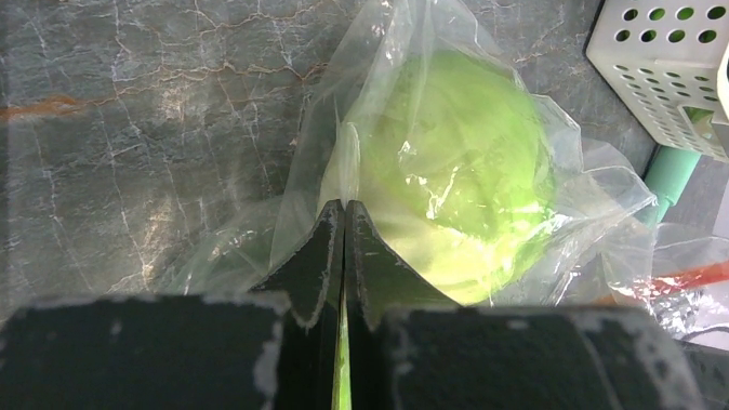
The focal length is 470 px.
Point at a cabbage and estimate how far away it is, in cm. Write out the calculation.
Position in the image: (440, 160)
Opposite edges: (357, 100), (548, 234)
Apparent size = sqrt((548 - 357)**2 + (234 - 100)**2) = 233 px
Real size ~ 8.2 cm
Depth = focal length * real size / apparent size = 470 * 8.2 / 233 = 16.5 cm
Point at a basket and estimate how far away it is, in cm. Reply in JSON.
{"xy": [673, 10], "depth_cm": 28.1}
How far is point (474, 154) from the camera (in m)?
0.159
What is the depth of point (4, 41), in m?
0.128
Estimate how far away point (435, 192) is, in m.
0.153
